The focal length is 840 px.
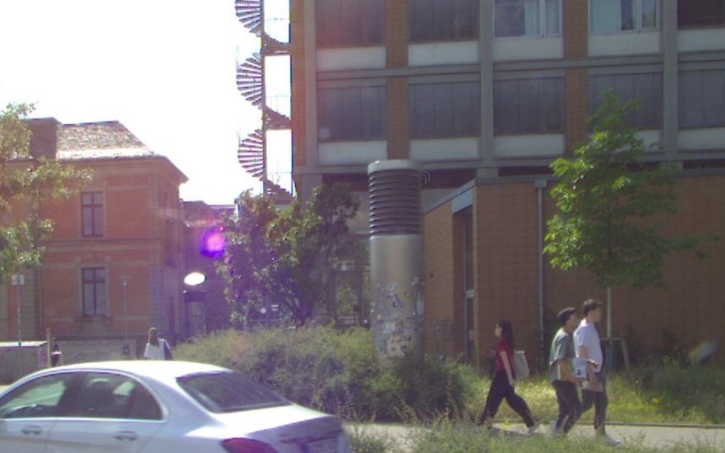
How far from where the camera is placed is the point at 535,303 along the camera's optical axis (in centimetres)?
2149

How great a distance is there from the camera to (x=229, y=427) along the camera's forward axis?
18.7 feet

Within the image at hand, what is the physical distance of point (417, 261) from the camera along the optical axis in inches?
582

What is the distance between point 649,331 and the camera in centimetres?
2137

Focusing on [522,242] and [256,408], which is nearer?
[256,408]

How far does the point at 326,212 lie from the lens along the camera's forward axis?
96.7 ft

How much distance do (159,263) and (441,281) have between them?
77.7 ft

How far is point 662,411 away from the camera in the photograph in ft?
44.0

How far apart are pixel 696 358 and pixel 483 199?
6.25 metres

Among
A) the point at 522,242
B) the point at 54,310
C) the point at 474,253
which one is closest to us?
the point at 522,242

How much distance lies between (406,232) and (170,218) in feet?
117

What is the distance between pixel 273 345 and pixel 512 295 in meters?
7.85

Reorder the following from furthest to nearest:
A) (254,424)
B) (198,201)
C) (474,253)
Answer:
(198,201), (474,253), (254,424)

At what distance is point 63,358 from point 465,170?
1767cm

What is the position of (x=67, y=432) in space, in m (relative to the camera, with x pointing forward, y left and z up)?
(6.10, 2.27, -1.51)

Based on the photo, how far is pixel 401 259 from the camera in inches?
578

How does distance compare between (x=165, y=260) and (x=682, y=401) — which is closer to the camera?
(x=682, y=401)

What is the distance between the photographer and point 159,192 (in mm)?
45614

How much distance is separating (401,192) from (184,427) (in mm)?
9482

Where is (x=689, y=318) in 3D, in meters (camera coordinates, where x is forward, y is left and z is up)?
(21.39, -7.79, -2.22)

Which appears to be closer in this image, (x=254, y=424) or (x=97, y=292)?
(x=254, y=424)

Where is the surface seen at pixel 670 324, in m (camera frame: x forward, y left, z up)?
(21.38, -7.35, -2.36)

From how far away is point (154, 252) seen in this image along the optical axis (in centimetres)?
4512
